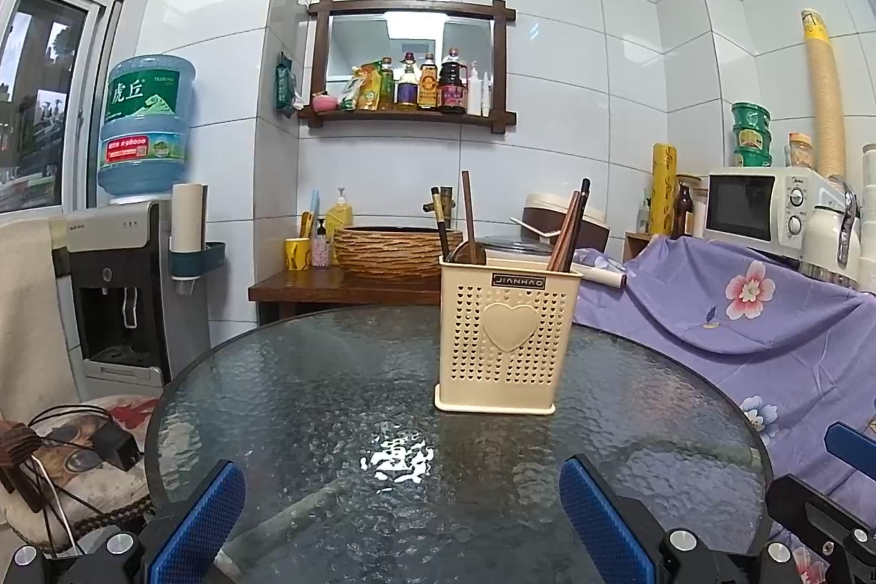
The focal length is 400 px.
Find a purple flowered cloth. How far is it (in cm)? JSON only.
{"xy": [720, 289], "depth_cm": 79.4}
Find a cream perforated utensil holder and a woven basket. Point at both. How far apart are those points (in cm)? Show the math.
Cream perforated utensil holder: at (505, 318), depth ~ 37.5 cm
Woven basket: at (366, 251), depth ~ 102.1 cm
Difference in the image plane ~ 29.8 cm
Depth difference = 102.1 - 37.5 = 64.6 cm
Straight-line distance = sqrt(difference in the image plane**2 + depth difference**2) = sqrt(29.8**2 + 64.6**2) = 71.1 cm
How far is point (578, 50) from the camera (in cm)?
111.6
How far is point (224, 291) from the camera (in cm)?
107.6
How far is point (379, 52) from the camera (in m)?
1.18
